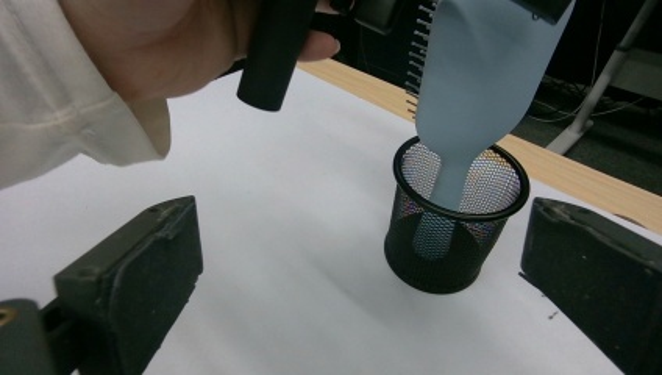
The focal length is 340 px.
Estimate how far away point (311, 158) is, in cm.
39.6
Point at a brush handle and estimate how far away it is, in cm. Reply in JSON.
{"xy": [456, 157], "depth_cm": 20.9}
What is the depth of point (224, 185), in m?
0.37
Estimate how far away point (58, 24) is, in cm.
10.8
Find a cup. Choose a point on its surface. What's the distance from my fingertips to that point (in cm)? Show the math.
Where the fingertips would meet: at (357, 206), depth ≈ 11.2 cm
Cup: at (453, 241), depth ≈ 22.5 cm
Forward = object depth - fingertip depth = 22.5 - 11.2 = 11.3 cm
Right of the fingertips ≈ 7.3 cm
Down from the fingertips ≈ 3.0 cm
Straight-line distance = √(forward² + right² + down²) = √(11.3² + 7.3² + 3.0²) = 13.8 cm
